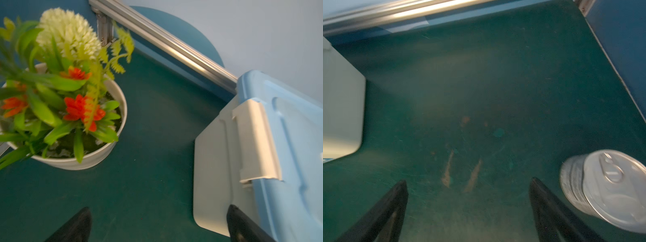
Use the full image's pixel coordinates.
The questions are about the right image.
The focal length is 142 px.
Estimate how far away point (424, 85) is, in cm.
32.9
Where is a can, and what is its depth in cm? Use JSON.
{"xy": [616, 190], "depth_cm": 15.9}
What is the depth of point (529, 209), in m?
0.21
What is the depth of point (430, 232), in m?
0.22
